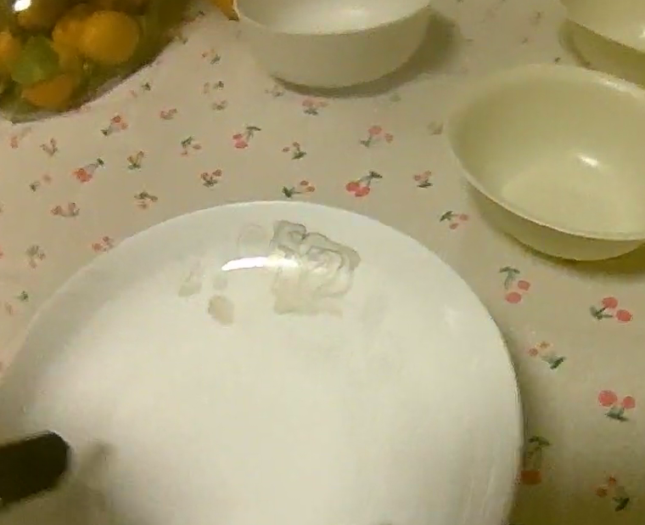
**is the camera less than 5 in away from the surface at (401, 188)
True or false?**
False.

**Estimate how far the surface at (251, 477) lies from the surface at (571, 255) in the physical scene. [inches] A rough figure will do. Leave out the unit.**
6

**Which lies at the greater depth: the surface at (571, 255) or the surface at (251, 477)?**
surface at (571, 255)

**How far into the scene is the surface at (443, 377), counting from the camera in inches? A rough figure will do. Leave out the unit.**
7

